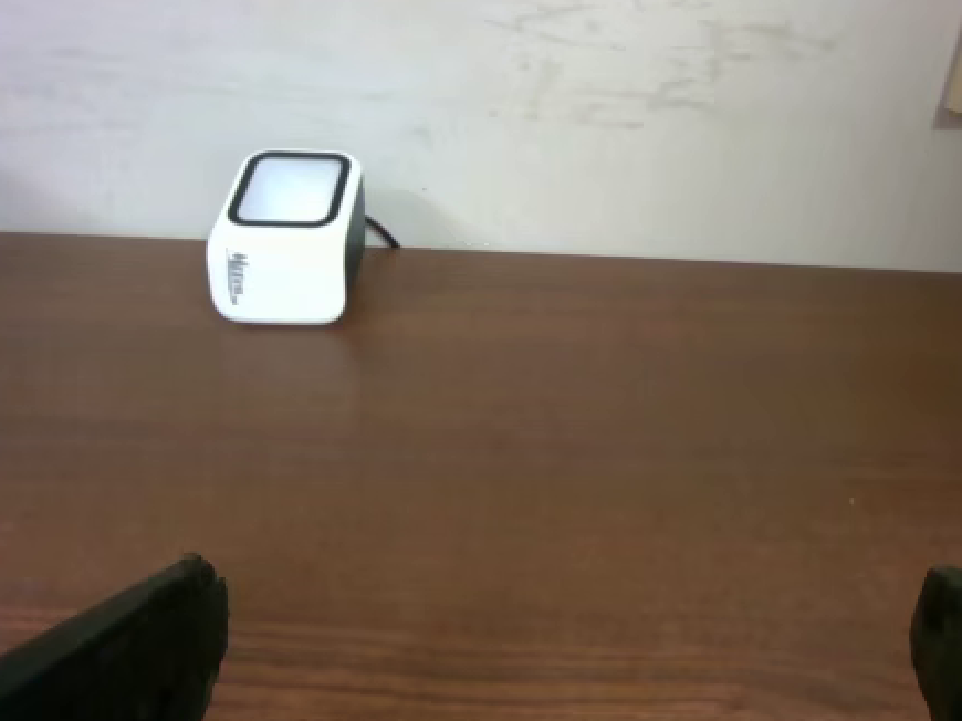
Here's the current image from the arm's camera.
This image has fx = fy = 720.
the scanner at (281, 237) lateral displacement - left: 19.1 centimeters
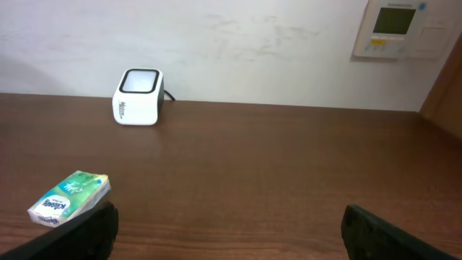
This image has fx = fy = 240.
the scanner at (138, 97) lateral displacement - left: 18.5 centimeters
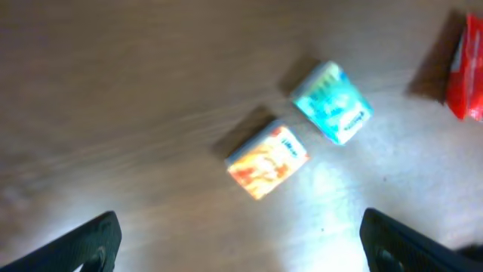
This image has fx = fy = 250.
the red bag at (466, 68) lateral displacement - right: 24.3 centimeters
